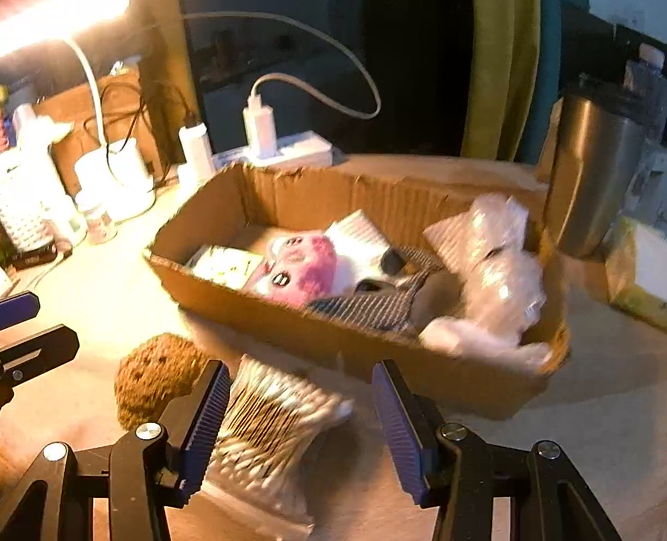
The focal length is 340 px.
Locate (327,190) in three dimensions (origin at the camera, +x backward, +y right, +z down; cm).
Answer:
(-26.2, -0.4, -6.3)

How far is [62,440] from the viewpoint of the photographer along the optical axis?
0.507 ft

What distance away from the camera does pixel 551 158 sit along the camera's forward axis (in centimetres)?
27.3

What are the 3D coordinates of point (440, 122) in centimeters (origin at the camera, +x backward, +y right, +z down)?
(-84.8, 30.9, -41.4)

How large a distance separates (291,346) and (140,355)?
9.7cm

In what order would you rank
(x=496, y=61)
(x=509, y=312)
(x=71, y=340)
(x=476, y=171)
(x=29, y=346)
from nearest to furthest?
(x=29, y=346) → (x=71, y=340) → (x=509, y=312) → (x=476, y=171) → (x=496, y=61)

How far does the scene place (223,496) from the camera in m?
0.13

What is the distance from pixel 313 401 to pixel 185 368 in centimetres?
7.9

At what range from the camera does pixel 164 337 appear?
193 mm

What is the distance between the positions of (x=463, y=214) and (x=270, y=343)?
0.16 m

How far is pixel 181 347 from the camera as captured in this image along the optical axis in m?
0.19

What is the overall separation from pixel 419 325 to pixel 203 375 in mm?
136

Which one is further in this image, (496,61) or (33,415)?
(496,61)

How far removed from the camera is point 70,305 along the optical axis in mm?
247

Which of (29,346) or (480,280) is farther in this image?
(480,280)

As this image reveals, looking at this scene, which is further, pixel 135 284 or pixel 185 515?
pixel 135 284

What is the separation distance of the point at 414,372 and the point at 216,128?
59.0cm

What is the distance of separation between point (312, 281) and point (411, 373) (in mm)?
89

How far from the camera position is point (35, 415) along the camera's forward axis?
0.533 ft

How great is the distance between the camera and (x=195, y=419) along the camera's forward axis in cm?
7.8

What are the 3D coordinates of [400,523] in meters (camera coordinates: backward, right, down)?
(-0.135, 0.039, 0.131)

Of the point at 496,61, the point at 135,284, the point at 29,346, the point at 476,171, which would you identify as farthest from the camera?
the point at 496,61

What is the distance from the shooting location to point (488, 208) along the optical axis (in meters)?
0.17
